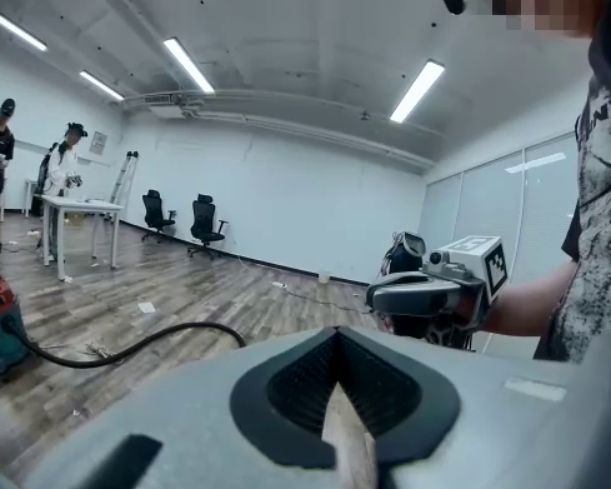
Operator: the camera and the surface at <465, 235> more than 100 cm apart? Return a boolean.
Robot: true
Operator: Tell me which of the surface at <304, 183> and the surface at <449, 203> sits nearer to the lens.
Robot: the surface at <449, 203>
Operator: Less than 600 cm between the lens and the surface at <395, 214>? Return a boolean.
Robot: true
Operator: Give me the direct distance from the surface at <384, 248> to the surface at <405, 83>.
Robot: 304 cm
Operator: the depth at the surface at <411, 123>?
Robot: 239 cm
Operator: Which is nearer to the camera, would you say: the surface at <384, 248> or the surface at <405, 83>?
Robot: the surface at <405, 83>
Operator: How far is the surface at <465, 235> to the surface at <449, 203>?
Robot: 73 cm
